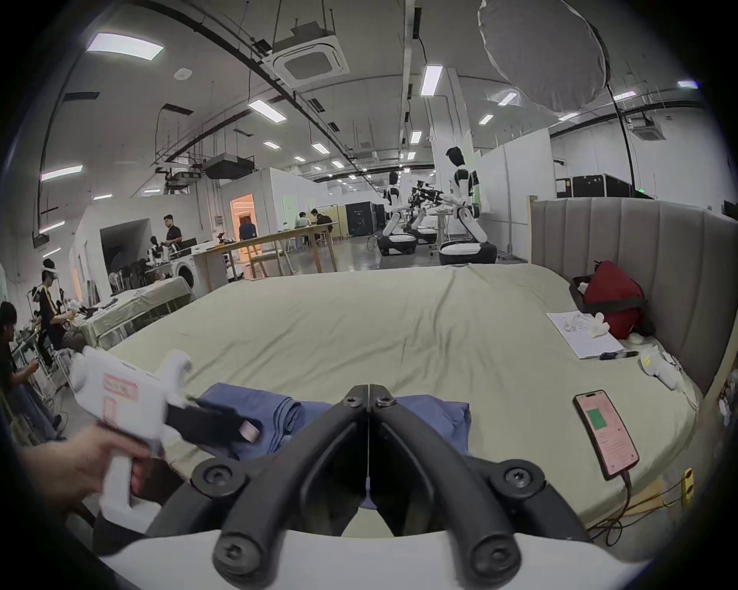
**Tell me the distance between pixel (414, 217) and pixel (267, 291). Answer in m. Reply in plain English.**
Just about 4.60 m.

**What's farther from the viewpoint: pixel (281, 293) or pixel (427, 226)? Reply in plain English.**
Pixel (427, 226) is the farther one.

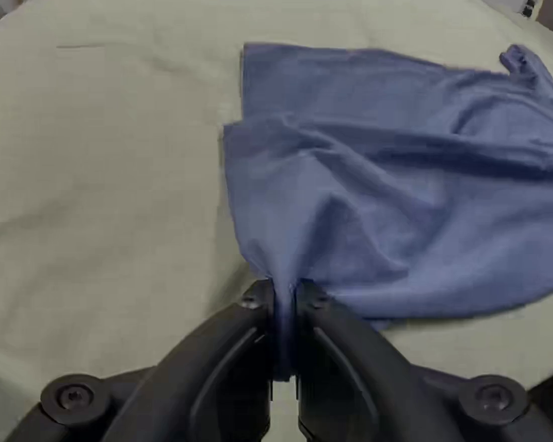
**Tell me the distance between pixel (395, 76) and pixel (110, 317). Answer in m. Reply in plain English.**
Just about 0.35 m.

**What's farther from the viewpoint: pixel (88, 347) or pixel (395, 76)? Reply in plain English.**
Pixel (395, 76) is the farther one.

